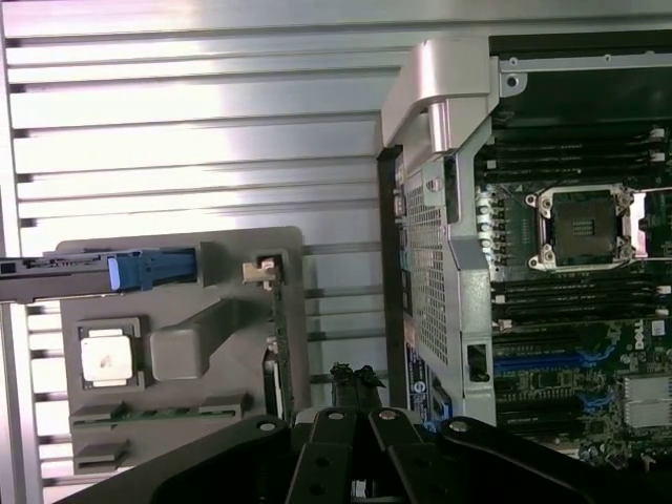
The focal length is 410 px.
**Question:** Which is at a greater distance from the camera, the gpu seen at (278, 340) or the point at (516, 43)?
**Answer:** That's the gpu seen at (278, 340).

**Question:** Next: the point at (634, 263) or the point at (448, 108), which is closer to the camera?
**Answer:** It looks like the point at (448, 108) is nearer.

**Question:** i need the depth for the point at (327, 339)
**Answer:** It's 0.383 m away.

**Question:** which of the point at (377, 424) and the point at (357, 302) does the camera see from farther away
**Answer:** The point at (357, 302).

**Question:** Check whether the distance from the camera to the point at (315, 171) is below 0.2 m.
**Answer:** no

